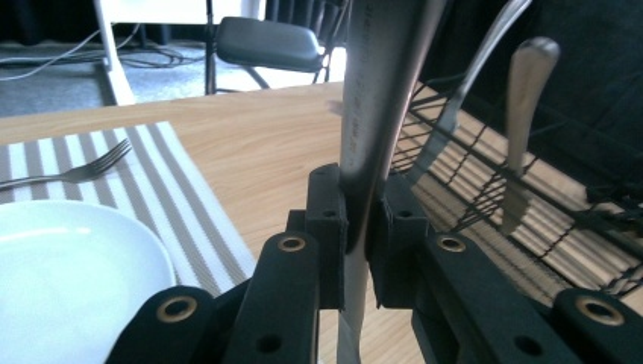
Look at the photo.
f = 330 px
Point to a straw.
Not visible
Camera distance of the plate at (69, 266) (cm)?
Roughly 24.0 cm
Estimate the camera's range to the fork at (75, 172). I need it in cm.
Roughly 31.3 cm
